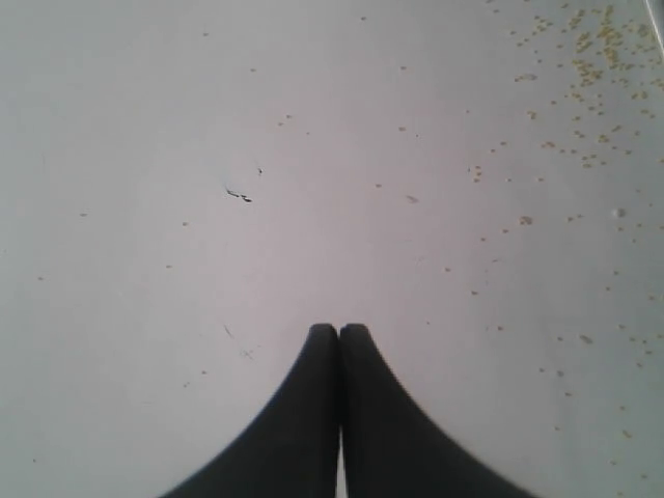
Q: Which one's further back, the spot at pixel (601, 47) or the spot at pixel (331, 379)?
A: The spot at pixel (601, 47).
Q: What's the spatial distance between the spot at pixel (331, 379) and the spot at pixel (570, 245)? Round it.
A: ~19 centimeters.
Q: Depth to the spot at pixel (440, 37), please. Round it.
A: ~25 centimeters.
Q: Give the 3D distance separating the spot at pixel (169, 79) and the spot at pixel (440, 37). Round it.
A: ~14 centimeters.
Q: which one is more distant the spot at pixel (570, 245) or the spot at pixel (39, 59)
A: The spot at pixel (39, 59).
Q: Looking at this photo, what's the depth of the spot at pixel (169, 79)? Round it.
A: ~26 centimeters.
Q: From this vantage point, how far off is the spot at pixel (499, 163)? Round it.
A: ~24 centimeters.
